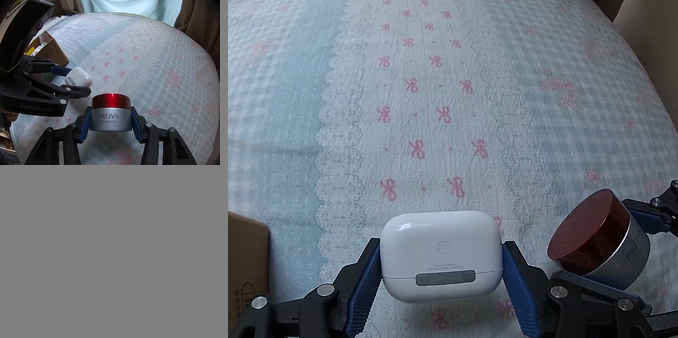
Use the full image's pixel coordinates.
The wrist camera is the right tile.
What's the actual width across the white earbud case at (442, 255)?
about 5.5 cm
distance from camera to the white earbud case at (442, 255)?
about 10.2 cm
